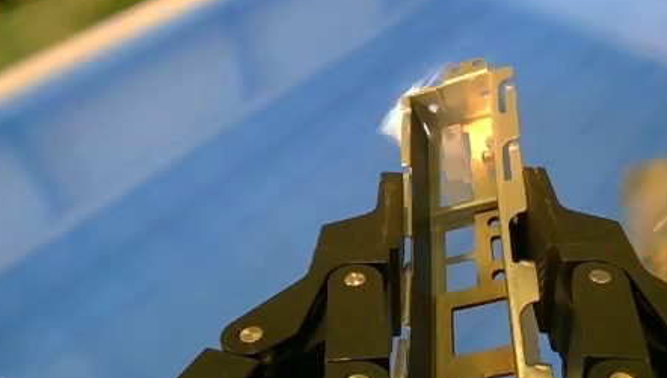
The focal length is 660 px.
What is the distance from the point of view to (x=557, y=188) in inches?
12.49

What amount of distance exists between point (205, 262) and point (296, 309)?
0.201m

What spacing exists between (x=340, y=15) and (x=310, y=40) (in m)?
0.029

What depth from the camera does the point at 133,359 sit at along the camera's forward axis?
0.278m

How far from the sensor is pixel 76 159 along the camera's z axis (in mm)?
324

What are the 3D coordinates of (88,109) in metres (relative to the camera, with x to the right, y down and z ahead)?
(-0.111, -0.036, 0.320)

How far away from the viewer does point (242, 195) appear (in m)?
0.335

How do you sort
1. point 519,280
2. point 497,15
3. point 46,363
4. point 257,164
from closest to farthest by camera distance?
point 519,280 < point 46,363 < point 257,164 < point 497,15

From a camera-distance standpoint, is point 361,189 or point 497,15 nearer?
point 361,189

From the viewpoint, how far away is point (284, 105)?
1.256 feet

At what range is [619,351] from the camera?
9.2 centimetres

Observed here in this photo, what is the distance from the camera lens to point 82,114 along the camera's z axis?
0.318 meters

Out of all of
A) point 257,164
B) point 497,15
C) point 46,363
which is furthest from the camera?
point 497,15

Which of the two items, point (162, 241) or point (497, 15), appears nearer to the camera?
point (162, 241)

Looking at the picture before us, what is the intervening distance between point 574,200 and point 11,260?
0.871 feet

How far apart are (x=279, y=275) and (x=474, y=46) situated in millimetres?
205

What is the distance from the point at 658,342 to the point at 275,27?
0.311 metres

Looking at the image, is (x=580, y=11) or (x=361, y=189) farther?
(x=580, y=11)

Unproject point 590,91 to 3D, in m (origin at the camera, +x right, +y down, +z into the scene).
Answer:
(0.150, -0.057, 0.367)

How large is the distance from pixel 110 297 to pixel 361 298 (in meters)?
0.216

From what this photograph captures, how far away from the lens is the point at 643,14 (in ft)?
1.261

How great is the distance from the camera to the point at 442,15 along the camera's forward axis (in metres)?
0.438

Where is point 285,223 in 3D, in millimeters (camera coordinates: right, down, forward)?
(-21, 16, 320)
